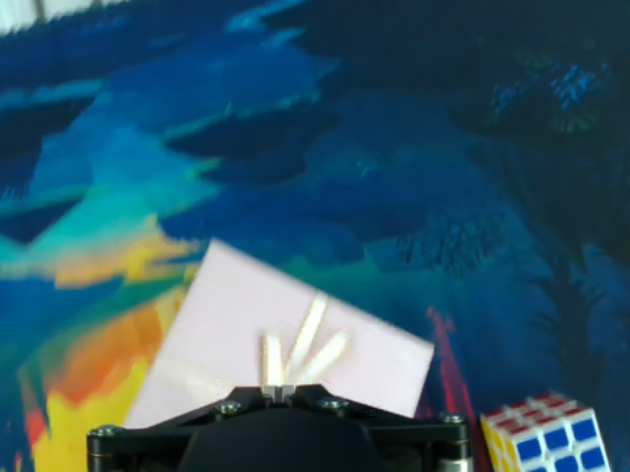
Find the depth of pixel x=54, y=113. Use mm. Leave out the unit.
382
Estimate the camera's range to pixel x=407, y=55. Use mm. Leave out the unit.
405
Please give distance of pixel x=54, y=113 from pixel x=7, y=71. Use mm. Leave out the unit.
41
What's the spatial distance between pixel x=445, y=206 and pixel x=345, y=188 in mm? Leave out the unit.
69
Tell me how far into the scene pixel x=445, y=206 sits, measured from the camera. Use mm. Leave out the unit.
406
